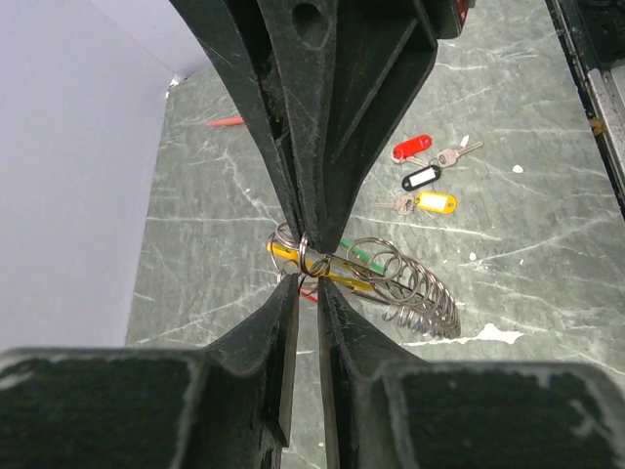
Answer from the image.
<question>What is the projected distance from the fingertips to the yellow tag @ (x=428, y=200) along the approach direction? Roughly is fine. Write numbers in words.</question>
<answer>Twenty-four centimetres</answer>
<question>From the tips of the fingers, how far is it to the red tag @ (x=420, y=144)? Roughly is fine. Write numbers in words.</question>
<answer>Thirty-eight centimetres</answer>
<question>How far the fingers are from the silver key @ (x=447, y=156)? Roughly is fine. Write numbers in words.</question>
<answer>Thirty-six centimetres</answer>
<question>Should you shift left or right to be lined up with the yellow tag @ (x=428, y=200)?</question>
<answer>Right</answer>
